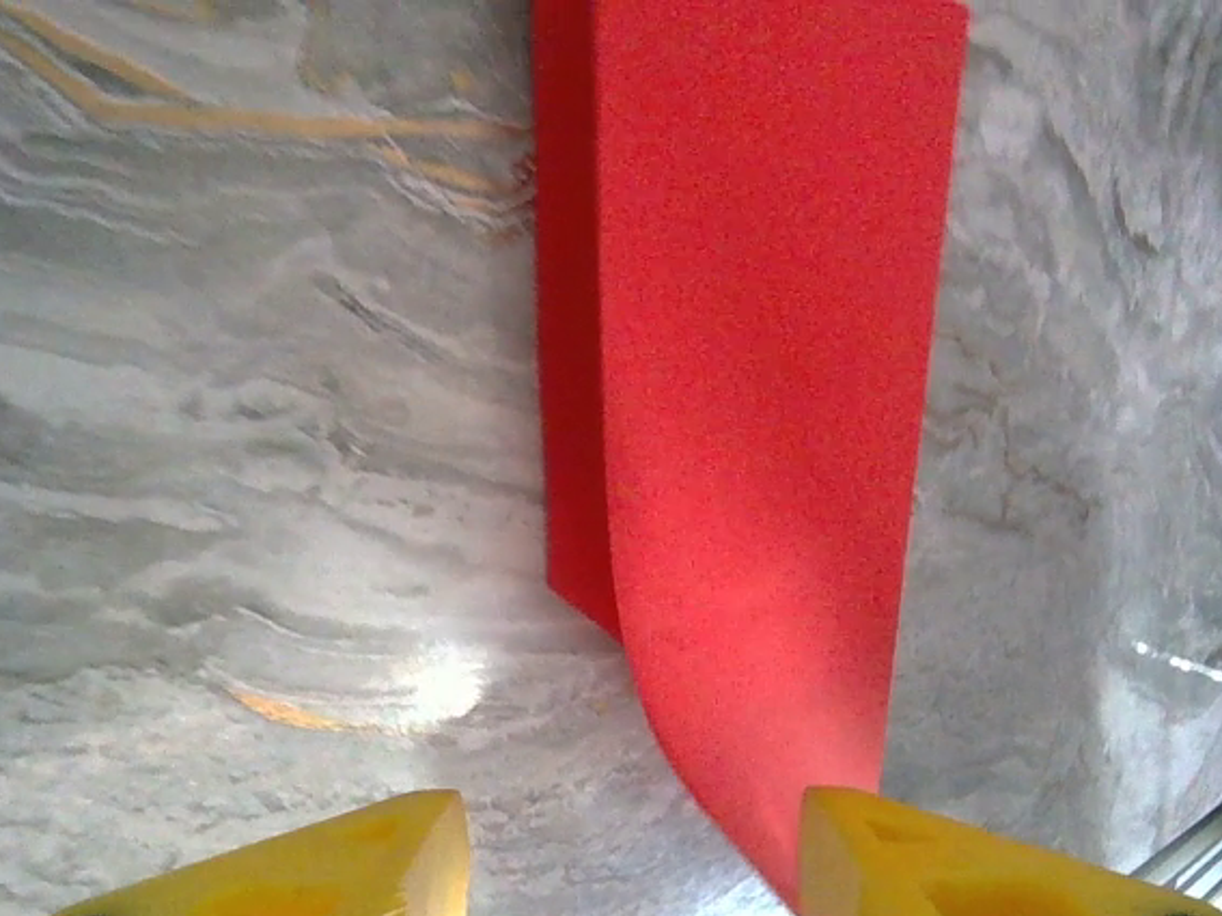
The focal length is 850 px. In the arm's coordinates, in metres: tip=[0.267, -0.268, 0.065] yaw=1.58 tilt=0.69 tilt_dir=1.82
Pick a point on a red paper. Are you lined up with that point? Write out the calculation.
Red paper: at (744, 156)
Going straight down, the gripper lands at: (425, 670)
Gap right in the picture ~ 0.058 m
Gap up in the picture ~ 0.076 m
Picture right, in the arm's axes = (cos(yaw), sin(yaw)) = (cos(1.58), sin(1.58)) = (-0.009, 1.000)
Picture up, in the arm's axes = (-sin(yaw), cos(yaw)) = (-1.000, -0.009)
Move = gap right * picture right + gap up * picture up = 0.058 * (-0.009, 1.000) + 0.076 * (-1.000, -0.009) = (-0.077, 0.057) m
Target = tip + move = (0.267, -0.268) + (-0.077, 0.057) = (0.190, -0.211) m
Distance to move = sqrt((-0.077)**2 + 0.057**2) = 0.096 m
Lined up (within 0.02 m)? 0.096 >= 0.02, so no
